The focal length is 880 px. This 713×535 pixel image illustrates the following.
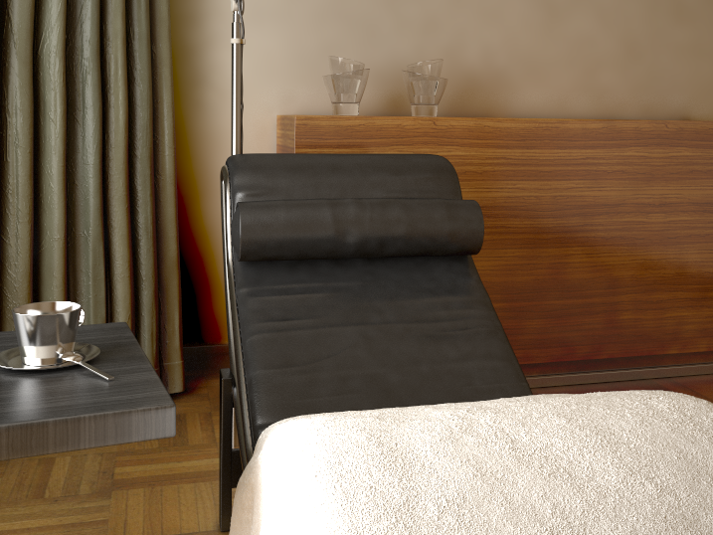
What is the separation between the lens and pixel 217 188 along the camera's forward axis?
3.05 metres

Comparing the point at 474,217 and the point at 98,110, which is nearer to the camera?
the point at 474,217

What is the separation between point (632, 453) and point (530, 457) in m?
0.13

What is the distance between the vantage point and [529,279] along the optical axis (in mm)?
2889

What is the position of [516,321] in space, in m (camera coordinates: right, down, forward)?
(0.53, 0.18, 2.90)

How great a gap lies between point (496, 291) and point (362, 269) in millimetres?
967

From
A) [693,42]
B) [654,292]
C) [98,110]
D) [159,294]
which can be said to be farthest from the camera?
[693,42]

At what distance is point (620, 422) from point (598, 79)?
2.44 m

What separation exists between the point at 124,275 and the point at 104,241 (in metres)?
0.12

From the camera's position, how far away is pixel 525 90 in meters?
3.24

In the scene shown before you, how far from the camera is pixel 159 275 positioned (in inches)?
110

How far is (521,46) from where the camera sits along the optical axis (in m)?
3.21

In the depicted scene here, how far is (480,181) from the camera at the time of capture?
2.80 metres

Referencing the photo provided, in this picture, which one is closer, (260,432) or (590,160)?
(260,432)

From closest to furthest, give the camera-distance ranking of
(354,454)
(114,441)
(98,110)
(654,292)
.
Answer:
(354,454) < (114,441) < (98,110) < (654,292)

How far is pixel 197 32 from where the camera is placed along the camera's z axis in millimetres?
2950

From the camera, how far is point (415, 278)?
2.01m

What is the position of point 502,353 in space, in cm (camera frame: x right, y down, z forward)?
(31, 18, 186)

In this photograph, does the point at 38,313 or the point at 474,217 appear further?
the point at 474,217

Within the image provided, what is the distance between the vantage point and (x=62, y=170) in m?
2.46

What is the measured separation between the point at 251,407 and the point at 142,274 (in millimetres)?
1146

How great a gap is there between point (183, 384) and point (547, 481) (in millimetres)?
2020

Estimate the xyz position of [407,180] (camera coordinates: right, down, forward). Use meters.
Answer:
(0.12, -0.21, 2.13)
